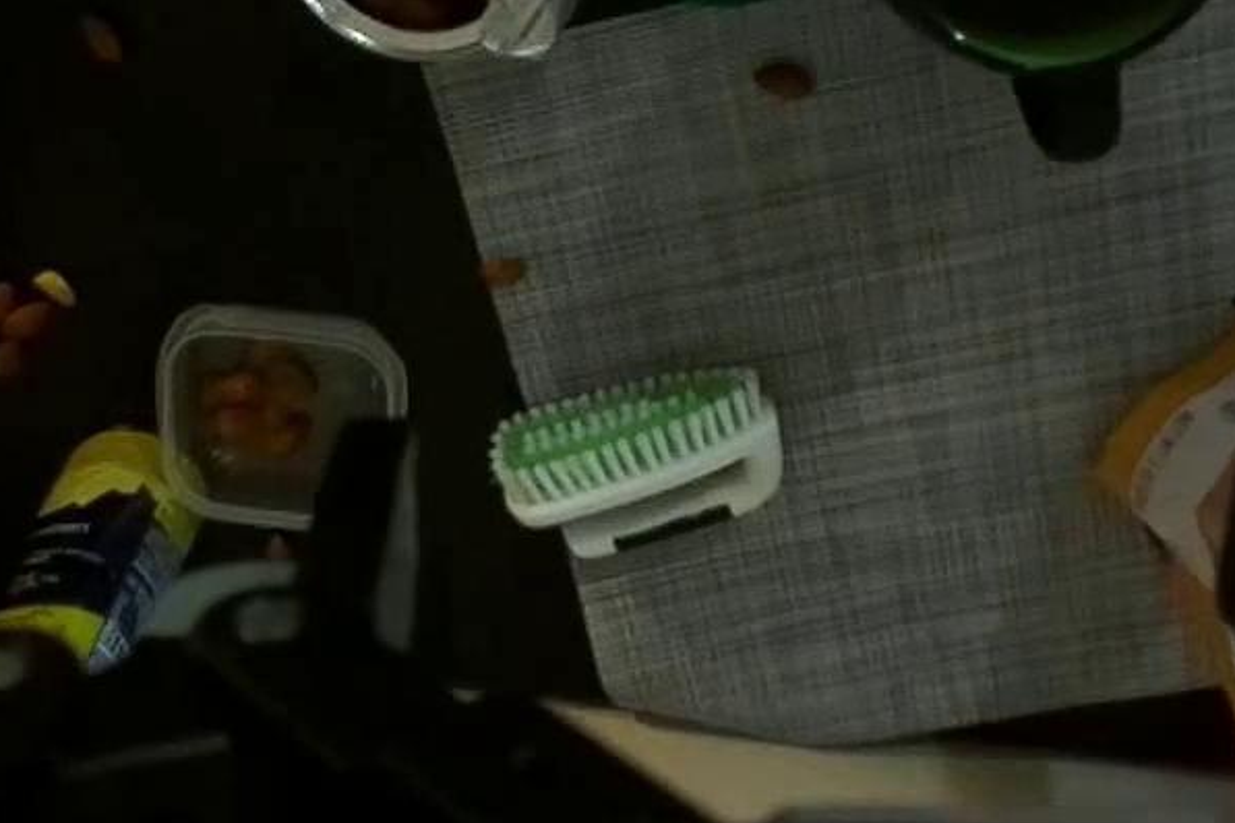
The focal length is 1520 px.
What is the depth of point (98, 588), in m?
0.515
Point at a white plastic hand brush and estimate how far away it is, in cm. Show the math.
Position in the image: (634, 462)
Endpoints: (506, 500), (776, 421)
Span in the image = √((776 − 506)² + (500 − 421)²) = 281 px
Real span ≈ 10.2 cm
Distance from the camera = focal length × real span ÷ span in the image = 1520 × 10.2 ÷ 281 = 55.2 cm
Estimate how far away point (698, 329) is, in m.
0.561
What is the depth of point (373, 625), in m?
0.121
